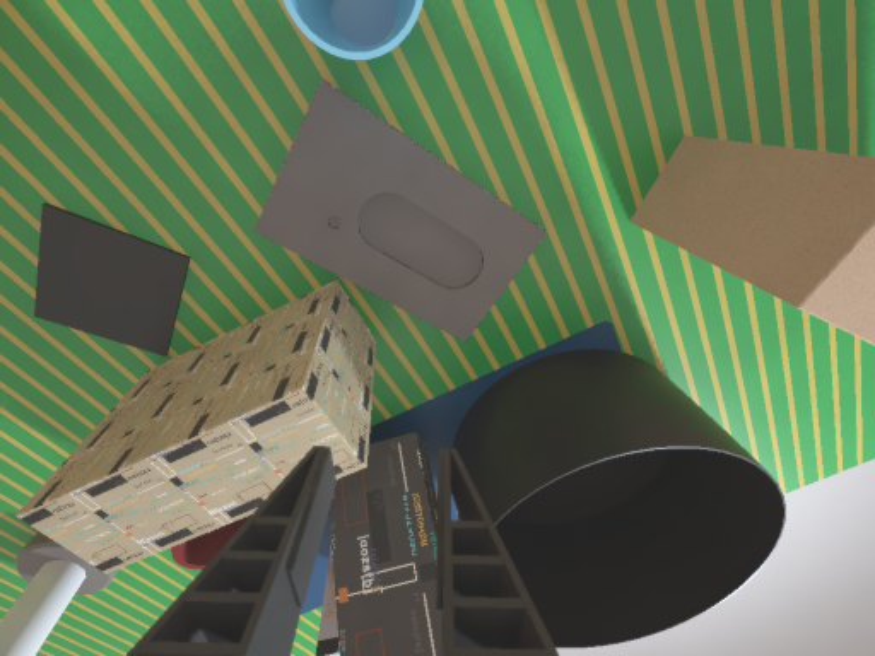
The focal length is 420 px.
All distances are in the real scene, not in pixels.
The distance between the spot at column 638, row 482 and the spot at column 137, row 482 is 18.7 inches.
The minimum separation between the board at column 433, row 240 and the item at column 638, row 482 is 2.3 inches.
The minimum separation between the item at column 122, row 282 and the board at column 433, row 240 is 2.2 inches.
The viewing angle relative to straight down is 29 degrees.
